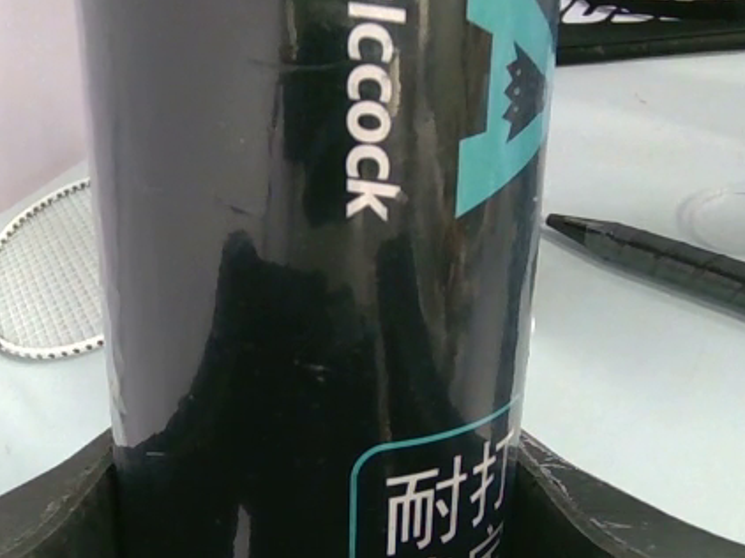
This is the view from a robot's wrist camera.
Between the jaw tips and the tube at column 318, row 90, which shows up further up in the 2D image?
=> the tube at column 318, row 90
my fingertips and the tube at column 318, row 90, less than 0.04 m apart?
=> no
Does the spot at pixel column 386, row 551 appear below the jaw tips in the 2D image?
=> yes
